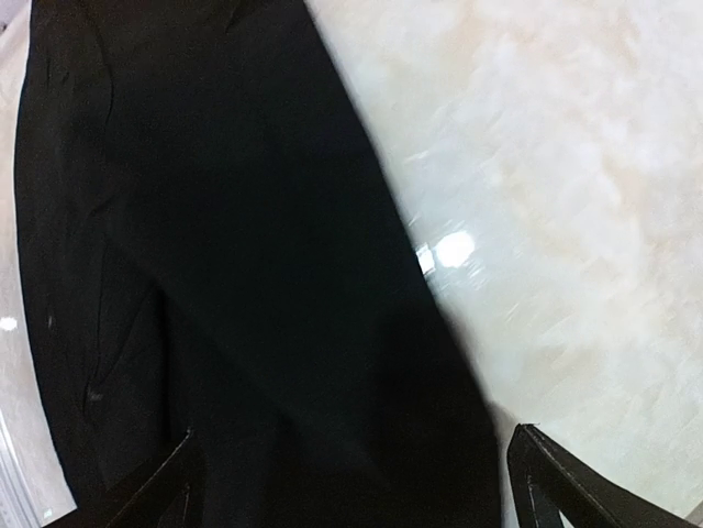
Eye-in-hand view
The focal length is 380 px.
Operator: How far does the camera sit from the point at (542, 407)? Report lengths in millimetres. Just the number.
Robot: 144
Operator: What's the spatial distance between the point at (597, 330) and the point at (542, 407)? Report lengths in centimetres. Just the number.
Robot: 4.2
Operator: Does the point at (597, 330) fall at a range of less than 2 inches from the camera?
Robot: no
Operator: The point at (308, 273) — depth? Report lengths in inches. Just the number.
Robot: 6.7
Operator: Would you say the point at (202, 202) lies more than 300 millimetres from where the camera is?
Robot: no
